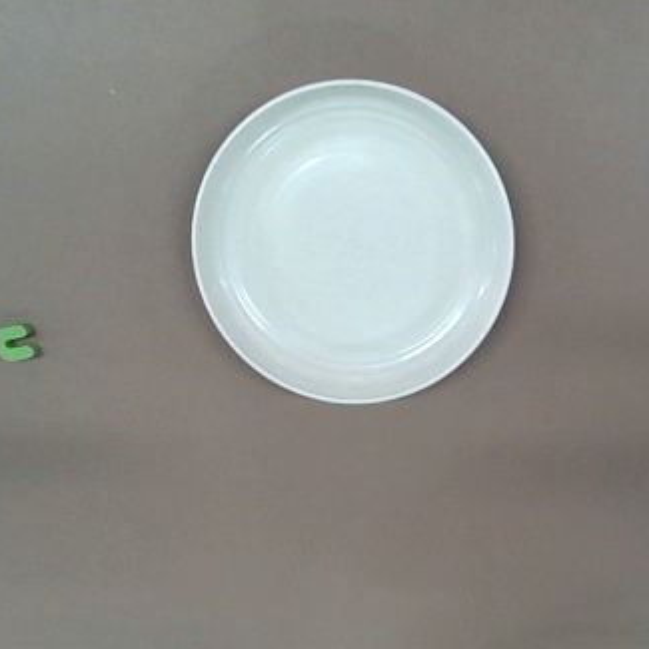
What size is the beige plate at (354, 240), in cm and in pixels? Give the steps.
True span ≈ 19.9 cm
Edges: (352, 80), (352, 404)
Span in the image = 404 - 80 = 324 px
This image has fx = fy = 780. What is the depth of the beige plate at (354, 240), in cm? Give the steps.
Depth = focal length * true span / span in the image = 780 * 19.9 / 324 = 47.9 cm
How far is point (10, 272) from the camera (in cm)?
50.5
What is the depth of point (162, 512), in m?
0.564
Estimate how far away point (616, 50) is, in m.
0.463
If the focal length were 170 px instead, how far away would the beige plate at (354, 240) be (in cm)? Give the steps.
Depth = focal length * true span / span in the image = 170 * 19.9 / 324 = 10.4 cm
